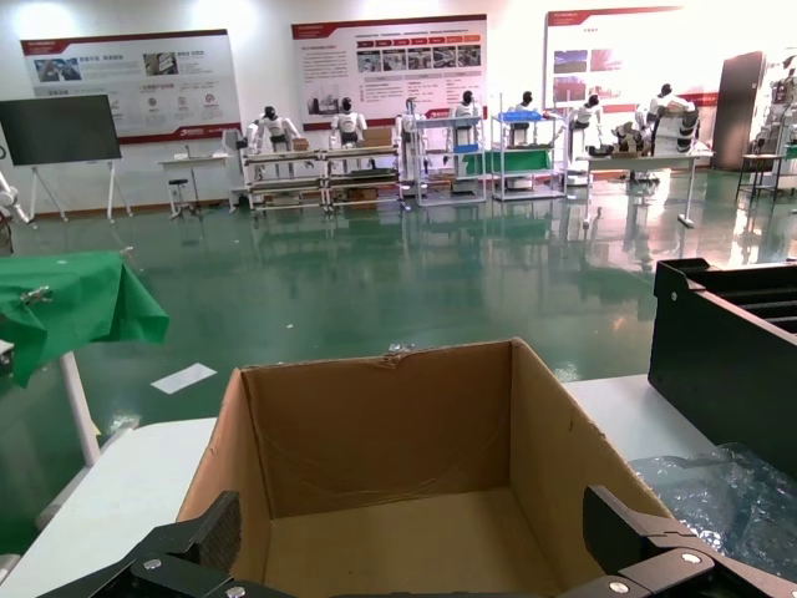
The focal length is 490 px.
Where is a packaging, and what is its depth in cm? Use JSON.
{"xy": [427, 470], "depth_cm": 46.5}
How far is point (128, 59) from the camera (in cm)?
633.1
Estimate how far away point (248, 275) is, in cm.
413.7
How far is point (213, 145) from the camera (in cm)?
684.8
